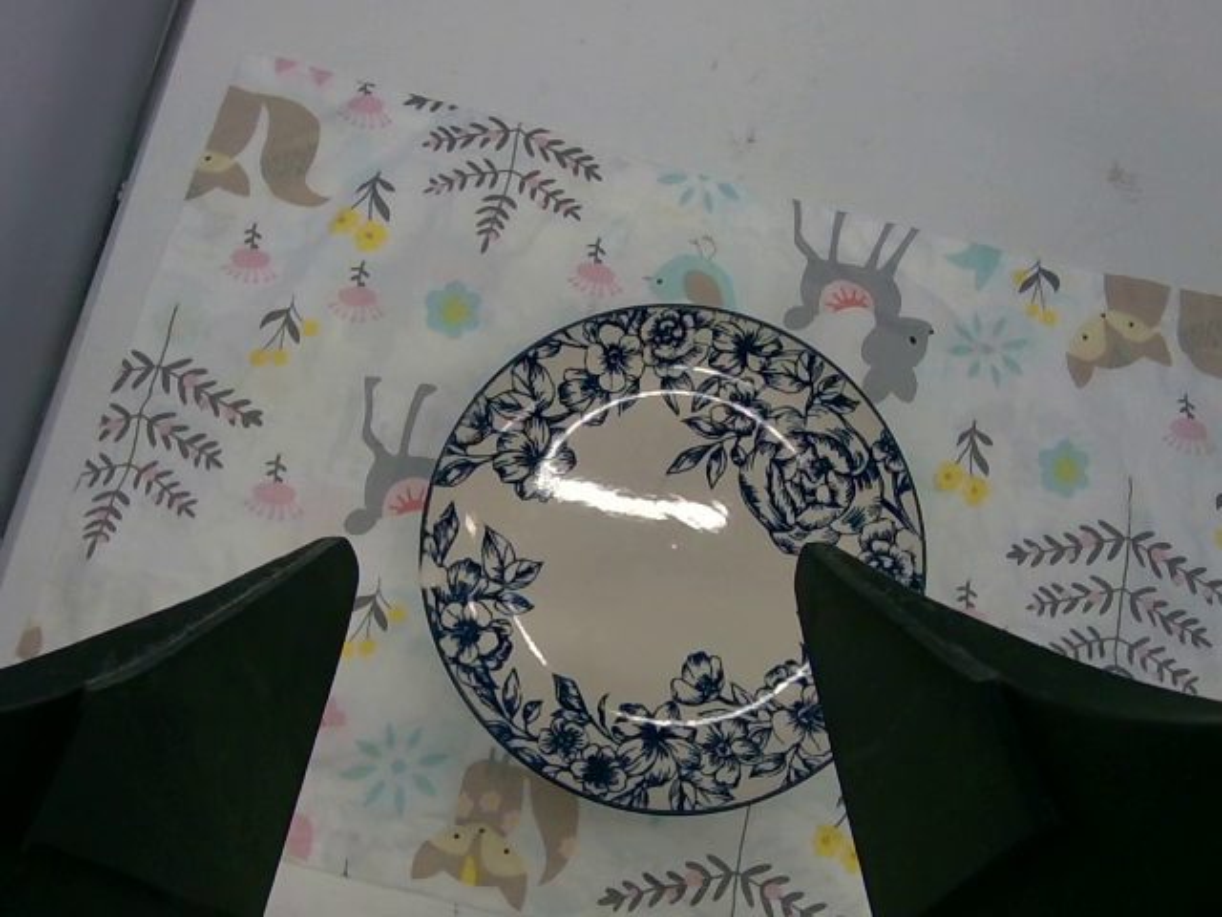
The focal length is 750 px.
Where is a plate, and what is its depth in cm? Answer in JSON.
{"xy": [634, 482], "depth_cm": 33.4}
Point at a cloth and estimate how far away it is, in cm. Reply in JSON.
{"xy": [358, 266], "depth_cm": 34.8}
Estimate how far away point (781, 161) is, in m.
0.367
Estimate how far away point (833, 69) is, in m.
0.377
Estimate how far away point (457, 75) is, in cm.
36.6
